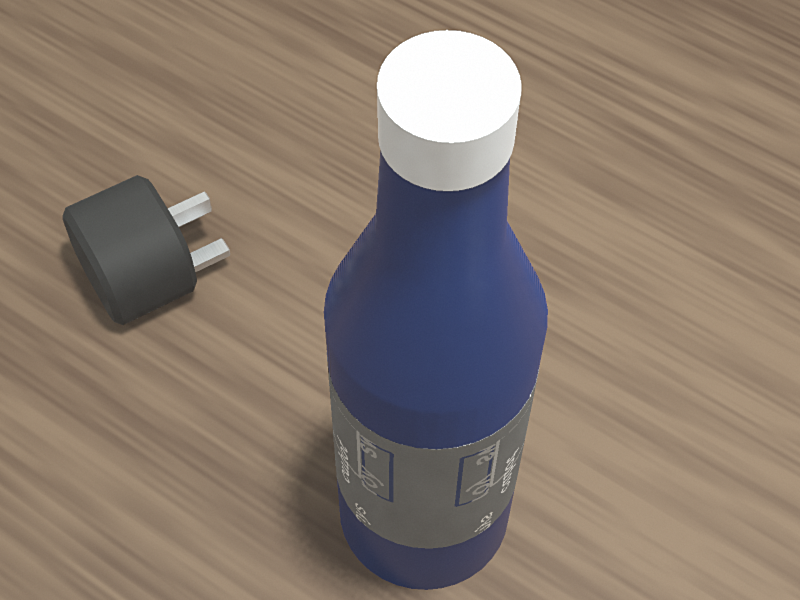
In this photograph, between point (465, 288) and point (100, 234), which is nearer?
point (465, 288)

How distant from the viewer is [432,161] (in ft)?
0.928

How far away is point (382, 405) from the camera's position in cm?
35.4

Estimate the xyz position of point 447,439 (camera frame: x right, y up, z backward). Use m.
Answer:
(0.013, -0.037, -0.364)

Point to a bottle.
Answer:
(435,322)

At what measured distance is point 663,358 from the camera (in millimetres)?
514

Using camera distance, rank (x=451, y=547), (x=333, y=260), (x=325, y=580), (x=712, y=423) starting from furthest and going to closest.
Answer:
(x=333, y=260) > (x=712, y=423) > (x=325, y=580) > (x=451, y=547)

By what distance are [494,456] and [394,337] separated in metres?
0.067

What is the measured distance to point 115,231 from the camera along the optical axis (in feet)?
1.614

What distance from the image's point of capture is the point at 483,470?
39.0 cm

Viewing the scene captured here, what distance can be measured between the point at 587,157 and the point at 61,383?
0.753 ft

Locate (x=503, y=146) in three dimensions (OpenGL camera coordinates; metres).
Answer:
(0.022, 0.032, -0.287)

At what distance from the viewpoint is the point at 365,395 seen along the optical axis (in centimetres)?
35.5

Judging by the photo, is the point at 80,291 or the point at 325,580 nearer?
the point at 325,580

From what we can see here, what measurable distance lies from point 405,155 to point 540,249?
26.0cm

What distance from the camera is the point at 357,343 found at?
1.136ft

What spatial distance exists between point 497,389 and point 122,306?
19.6 cm

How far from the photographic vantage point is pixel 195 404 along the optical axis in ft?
1.650
